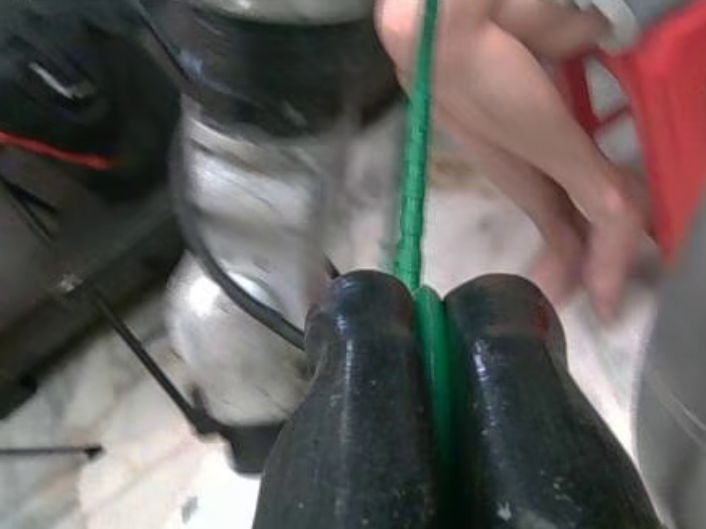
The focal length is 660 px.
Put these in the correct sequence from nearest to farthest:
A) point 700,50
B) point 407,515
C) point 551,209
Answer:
point 407,515 < point 700,50 < point 551,209

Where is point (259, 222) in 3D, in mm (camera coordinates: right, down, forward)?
(-35, -16, 254)

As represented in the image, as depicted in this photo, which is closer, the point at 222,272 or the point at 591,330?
the point at 222,272

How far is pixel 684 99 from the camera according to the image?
2.176 feet

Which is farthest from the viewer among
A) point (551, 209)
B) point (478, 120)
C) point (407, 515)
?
point (551, 209)

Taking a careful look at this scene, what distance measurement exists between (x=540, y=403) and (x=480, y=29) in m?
0.713

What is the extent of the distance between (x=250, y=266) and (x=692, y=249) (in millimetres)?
198

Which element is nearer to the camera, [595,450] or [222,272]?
[595,450]

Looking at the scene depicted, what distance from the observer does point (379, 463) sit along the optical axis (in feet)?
0.195

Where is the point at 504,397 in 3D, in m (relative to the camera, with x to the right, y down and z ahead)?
(0.016, 0.014, 0.067)

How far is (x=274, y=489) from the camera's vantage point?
0.207ft

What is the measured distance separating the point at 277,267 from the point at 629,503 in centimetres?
20.9

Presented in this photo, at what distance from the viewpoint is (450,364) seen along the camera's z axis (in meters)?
0.082

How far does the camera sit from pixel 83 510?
4.361ft

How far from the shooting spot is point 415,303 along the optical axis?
0.093m

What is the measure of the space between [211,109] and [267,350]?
93 mm

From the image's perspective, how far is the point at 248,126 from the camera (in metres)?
0.237

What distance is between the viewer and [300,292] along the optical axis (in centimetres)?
26.4

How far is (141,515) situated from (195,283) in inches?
44.58

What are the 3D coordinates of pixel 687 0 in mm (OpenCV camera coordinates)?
(331, -261, 635)

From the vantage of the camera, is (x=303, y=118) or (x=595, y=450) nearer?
(x=595, y=450)

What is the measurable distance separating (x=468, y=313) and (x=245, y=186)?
176 millimetres

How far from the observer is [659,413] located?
0.344 meters
